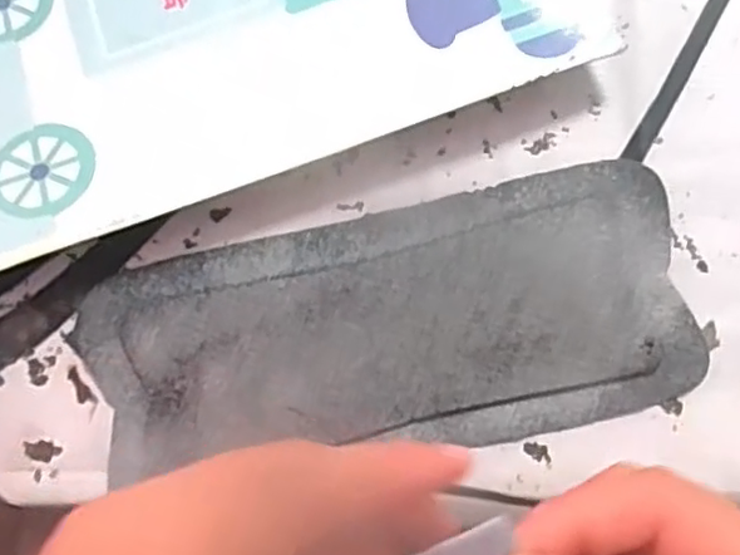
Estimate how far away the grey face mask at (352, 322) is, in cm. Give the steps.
Edges: (86, 370), (670, 237)
True span ≈ 23.0 cm
Apparent span = sqrt((670 - 86)^2 + (370 - 237)^2) = 599 px
Focal length ≈ 740 px
Distance from the camera = focal length * true span / apparent span = 740 * 23.0 / 599 = 28.4 cm
